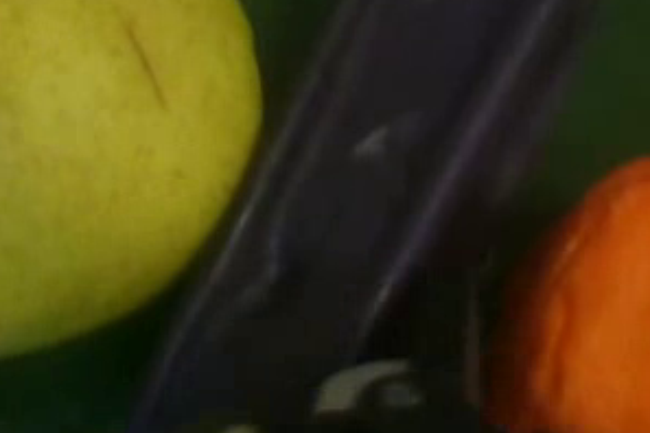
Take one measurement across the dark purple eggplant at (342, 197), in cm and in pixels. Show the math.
Actual span ≈ 3.1 cm
Edge pixels: (266, 158), (443, 249)
Span in pixels = √((443 − 266)² + (249 − 158)²) = 199 px
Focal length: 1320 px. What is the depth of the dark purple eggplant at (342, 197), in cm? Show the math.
Depth = focal length × actual span / span in pixels = 1320 × 3.1 / 199 = 20.6 cm
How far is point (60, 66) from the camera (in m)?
0.16
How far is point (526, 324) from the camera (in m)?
0.20
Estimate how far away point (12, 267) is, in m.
0.16
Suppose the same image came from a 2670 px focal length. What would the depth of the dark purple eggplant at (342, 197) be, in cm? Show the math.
Depth = focal length × actual span / span in pixels = 2670 × 3.1 / 199 = 41.6 cm
